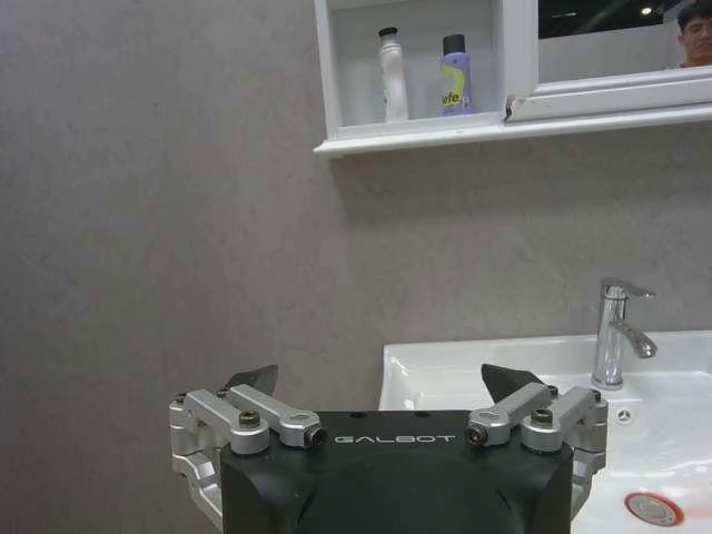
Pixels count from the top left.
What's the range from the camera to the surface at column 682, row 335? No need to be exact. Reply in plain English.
The camera is separated from the surface at column 682, row 335 by 0.79 metres.
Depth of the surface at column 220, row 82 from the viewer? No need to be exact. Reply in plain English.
The surface at column 220, row 82 has a depth from the camera of 0.81 metres.
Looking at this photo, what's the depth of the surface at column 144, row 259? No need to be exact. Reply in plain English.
The surface at column 144, row 259 lies at roughly 0.90 metres from the camera.
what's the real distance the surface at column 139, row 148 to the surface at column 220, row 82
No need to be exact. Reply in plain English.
Straight-line distance, the surface at column 139, row 148 to the surface at column 220, row 82: 0.21 metres.
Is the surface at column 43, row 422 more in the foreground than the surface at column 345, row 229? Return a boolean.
False
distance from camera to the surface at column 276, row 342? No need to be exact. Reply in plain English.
The scene depth at the surface at column 276, row 342 is 0.90 metres.
